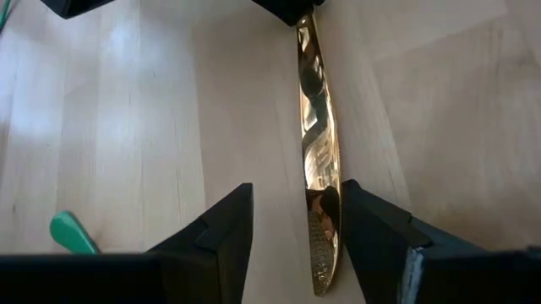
If the teal handle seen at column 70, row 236 were pushed to the right in the image, would it end up nearer the photo's centre?
yes
If you swept your eyes down from the top edge of the picture, which of the teal handle or the gold blade would you come to first?
the gold blade
If the teal handle were pushed sideways toward the image's nearest edge, would it go left or right?
left
